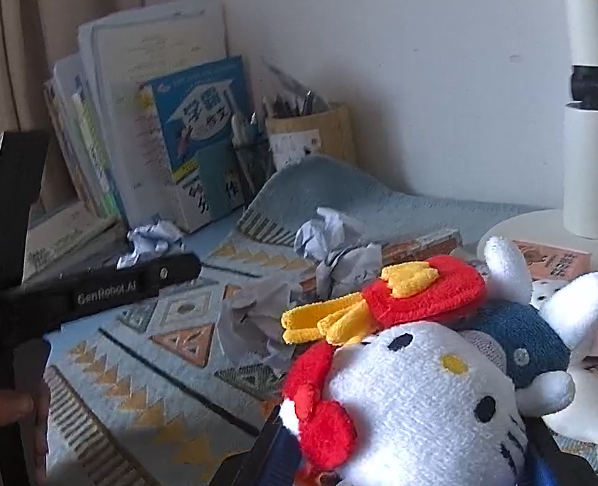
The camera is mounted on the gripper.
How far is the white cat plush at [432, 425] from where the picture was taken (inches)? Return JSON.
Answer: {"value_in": 3.1}
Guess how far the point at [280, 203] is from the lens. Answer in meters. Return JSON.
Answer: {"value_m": 0.490}
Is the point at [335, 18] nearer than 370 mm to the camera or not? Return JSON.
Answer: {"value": false}
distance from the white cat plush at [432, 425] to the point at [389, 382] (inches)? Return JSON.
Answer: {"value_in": 0.5}
